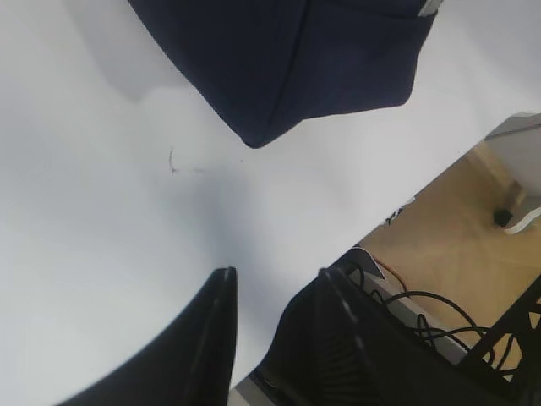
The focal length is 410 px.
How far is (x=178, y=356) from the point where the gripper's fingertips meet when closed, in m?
0.05

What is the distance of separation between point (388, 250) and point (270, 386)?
63.1cm

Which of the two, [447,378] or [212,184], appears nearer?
[447,378]

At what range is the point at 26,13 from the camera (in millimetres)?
310

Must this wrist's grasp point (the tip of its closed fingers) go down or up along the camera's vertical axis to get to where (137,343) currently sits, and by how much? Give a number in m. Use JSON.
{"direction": "down", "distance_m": 0.085}

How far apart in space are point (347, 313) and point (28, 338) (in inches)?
11.76

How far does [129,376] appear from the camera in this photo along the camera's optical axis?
6.8 cm

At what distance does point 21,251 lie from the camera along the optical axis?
1.000ft

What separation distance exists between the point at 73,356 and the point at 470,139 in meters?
0.42

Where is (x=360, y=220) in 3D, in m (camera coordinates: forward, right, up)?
(0.387, 0.083, -0.029)

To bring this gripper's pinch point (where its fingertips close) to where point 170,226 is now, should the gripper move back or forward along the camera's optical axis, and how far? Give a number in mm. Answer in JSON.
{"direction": "forward", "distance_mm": 209}

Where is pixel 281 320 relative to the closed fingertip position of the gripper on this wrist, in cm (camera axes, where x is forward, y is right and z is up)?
(25.1, 0.7, -8.2)

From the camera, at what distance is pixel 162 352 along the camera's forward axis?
0.08 meters

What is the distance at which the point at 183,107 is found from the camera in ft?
1.11

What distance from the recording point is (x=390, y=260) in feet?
4.16

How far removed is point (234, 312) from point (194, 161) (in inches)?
9.36

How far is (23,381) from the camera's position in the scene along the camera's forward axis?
301 millimetres

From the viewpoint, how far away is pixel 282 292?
36.5 centimetres

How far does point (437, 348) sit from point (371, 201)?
444 mm

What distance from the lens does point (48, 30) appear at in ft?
1.03

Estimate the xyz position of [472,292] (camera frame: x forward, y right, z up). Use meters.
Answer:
(1.370, 0.657, -0.336)

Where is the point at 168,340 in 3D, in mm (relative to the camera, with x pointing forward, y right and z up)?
(80, -20, -29)

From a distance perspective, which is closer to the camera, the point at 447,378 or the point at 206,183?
the point at 447,378

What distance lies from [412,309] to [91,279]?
71.3cm

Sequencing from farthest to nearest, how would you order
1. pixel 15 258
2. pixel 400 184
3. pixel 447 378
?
pixel 400 184, pixel 15 258, pixel 447 378

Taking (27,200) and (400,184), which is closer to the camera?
(27,200)

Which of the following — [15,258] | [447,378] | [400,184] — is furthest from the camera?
[400,184]
